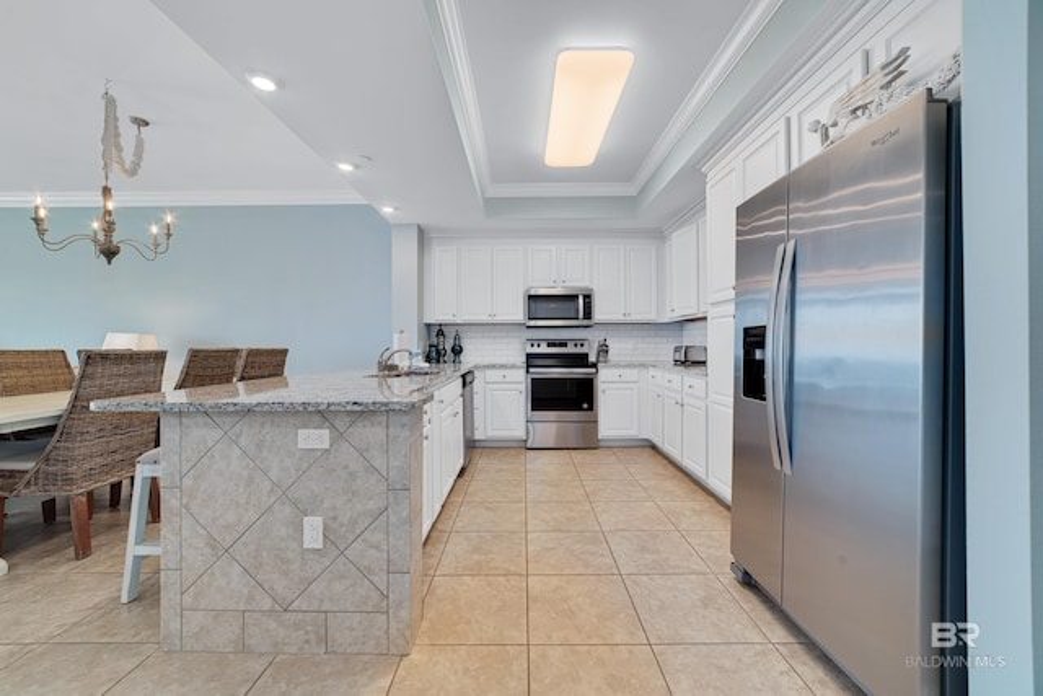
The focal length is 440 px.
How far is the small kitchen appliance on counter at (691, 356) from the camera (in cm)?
474.0
